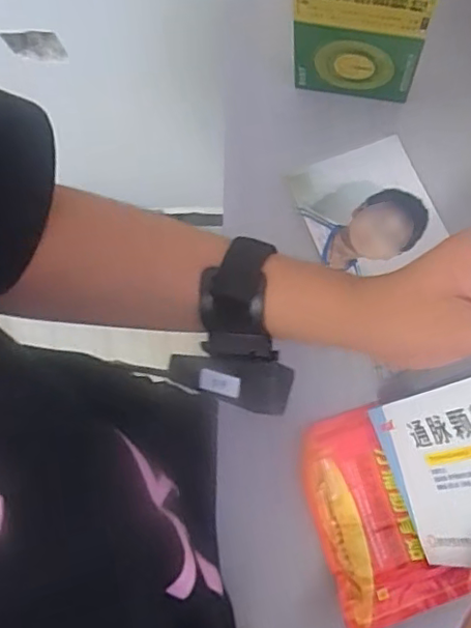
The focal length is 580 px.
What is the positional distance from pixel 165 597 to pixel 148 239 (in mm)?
185

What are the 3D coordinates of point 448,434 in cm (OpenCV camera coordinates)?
(13.0, 7.2, 34.5)

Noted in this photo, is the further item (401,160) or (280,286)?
(401,160)

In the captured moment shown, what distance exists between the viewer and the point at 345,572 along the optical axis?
15.83 inches

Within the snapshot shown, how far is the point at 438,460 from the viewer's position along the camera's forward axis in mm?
358

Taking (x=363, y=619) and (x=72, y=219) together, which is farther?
(x=363, y=619)

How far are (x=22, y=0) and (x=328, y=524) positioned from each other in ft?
1.771

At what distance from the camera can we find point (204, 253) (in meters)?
0.336

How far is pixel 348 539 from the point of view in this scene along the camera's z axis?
408 millimetres

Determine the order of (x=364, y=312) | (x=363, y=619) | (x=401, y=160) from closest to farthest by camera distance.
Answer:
(x=364, y=312) < (x=363, y=619) < (x=401, y=160)

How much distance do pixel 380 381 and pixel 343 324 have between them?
5.18 inches

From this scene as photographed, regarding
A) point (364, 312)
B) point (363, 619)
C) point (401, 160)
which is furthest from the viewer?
point (401, 160)

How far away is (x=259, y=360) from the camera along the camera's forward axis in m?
0.344

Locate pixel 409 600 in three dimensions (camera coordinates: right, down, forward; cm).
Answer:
(11.6, 18.5, 38.9)

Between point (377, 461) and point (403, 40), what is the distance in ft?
0.992

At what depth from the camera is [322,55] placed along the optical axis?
0.426m

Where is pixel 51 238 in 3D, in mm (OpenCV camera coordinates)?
(-95, -41, 326)

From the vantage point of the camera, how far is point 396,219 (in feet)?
1.476

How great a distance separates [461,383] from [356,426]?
117 millimetres

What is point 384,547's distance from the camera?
403 millimetres

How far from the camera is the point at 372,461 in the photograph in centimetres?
41.8

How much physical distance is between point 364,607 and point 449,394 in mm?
159
